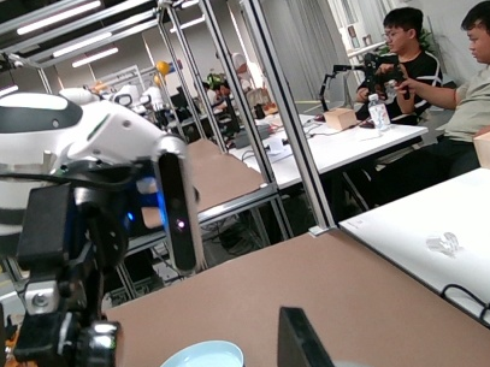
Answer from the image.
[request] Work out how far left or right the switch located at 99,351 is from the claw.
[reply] left: 0.041 m
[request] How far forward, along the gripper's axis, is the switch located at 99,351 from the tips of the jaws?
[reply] approximately 0.149 m
